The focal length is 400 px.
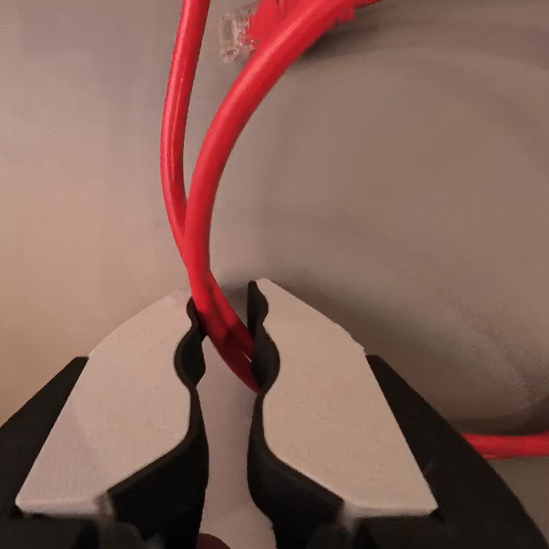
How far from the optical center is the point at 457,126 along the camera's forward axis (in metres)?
0.13

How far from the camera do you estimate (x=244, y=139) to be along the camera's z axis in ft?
0.47

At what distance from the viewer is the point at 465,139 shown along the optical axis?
0.13 m

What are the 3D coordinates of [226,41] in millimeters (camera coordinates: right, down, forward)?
(-17, -75, 141)

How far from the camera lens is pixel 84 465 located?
0.06m

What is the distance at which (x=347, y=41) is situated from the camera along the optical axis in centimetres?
13.5

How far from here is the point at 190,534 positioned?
0.488ft

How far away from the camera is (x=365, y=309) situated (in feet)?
0.46

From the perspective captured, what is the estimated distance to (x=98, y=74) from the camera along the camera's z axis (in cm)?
14.9

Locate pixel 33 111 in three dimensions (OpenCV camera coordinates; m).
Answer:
(-0.095, -0.062, 0.154)

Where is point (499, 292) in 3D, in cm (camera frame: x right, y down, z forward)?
(6.8, 0.7, 13.3)

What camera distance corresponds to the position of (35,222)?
0.521ft

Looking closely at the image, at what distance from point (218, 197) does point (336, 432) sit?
9.7 centimetres
